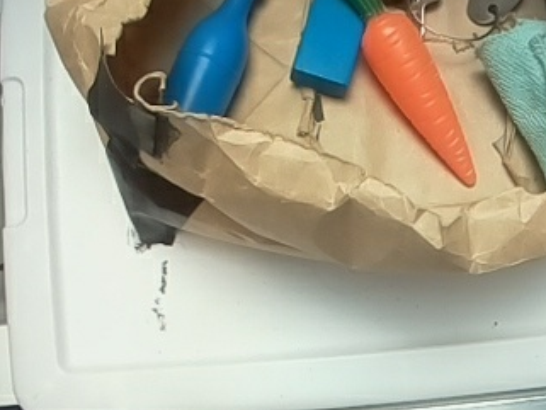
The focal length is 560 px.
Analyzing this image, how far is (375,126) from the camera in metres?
0.29

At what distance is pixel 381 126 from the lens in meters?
0.29

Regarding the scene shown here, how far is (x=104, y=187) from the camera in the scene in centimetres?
32.0

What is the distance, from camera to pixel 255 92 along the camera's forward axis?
30.2 centimetres
